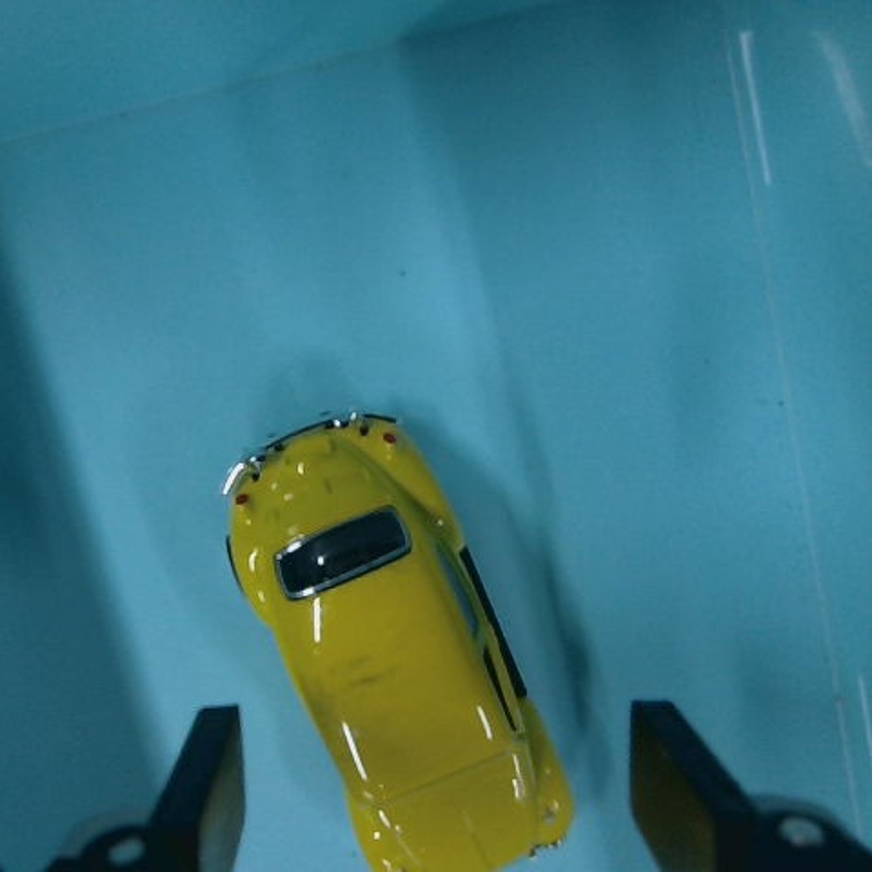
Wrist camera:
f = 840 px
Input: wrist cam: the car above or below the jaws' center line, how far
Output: 3.5 cm up relative to the gripper axis.
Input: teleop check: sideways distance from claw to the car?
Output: About 1.5 cm to the left.
